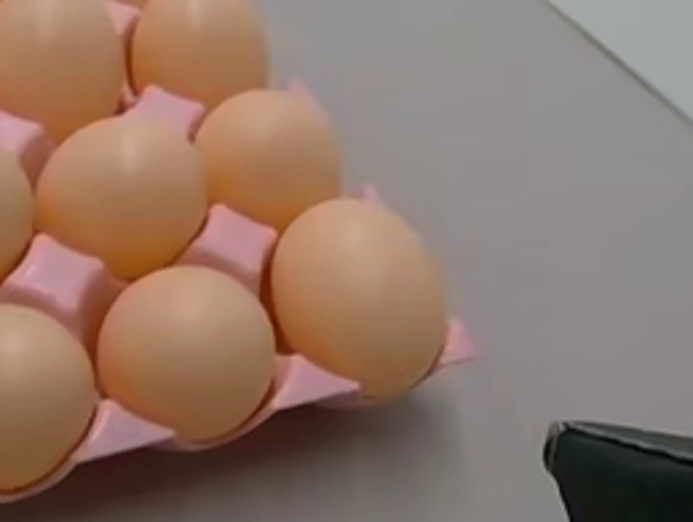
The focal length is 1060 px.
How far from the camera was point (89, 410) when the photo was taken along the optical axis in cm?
20.3

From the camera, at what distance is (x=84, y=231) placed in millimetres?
240

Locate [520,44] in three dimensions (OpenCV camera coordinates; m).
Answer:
(0.062, -0.078, 0.412)

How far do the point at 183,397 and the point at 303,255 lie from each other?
52 millimetres

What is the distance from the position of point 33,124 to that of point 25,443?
10.2 centimetres

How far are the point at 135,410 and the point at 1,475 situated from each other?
0.104ft

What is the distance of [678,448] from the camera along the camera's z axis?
0.297 ft

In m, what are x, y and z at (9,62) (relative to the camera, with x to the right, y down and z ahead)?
(-0.088, -0.052, 0.270)

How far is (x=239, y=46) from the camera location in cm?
30.0

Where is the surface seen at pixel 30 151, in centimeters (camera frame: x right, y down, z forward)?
(-7.9, -2.8, 25.9)

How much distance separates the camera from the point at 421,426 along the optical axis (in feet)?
0.87

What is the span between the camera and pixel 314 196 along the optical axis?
0.880ft

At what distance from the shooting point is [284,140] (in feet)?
0.88

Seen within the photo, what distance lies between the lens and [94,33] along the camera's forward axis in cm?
28.2

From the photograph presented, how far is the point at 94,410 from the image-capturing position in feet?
0.68
